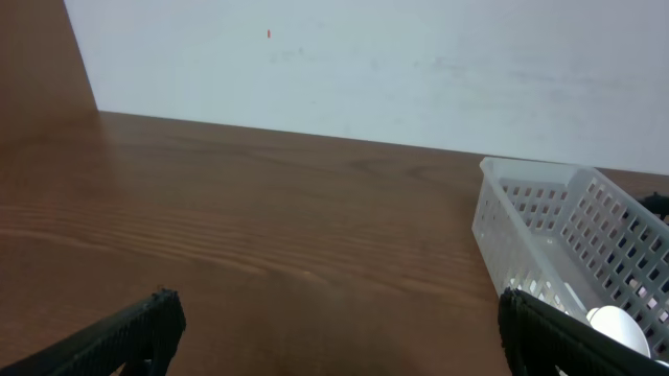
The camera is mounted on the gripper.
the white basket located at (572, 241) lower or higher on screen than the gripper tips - Higher.
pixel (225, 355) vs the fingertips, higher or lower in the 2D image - Lower.
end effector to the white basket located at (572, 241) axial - 25 cm.
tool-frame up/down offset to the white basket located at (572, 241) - 15 cm down.
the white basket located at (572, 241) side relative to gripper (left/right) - Right.
